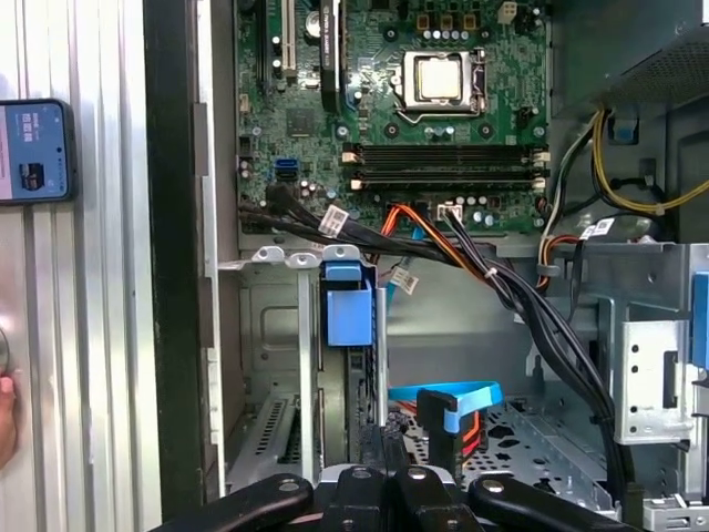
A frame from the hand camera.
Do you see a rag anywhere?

no

What distance separates the spot at pixel (305, 297) from the camera (mm)?

Looks like 210 mm.

Depth estimate for the phone, please. Report lengths in mm.

Around 338 mm.

